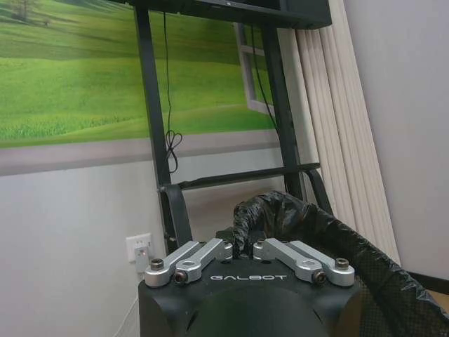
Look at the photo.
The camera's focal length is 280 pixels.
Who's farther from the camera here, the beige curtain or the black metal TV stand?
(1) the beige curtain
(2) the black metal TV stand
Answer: (1)
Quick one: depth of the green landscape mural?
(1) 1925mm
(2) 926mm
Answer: (2)
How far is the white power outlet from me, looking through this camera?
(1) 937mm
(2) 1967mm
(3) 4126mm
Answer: (1)
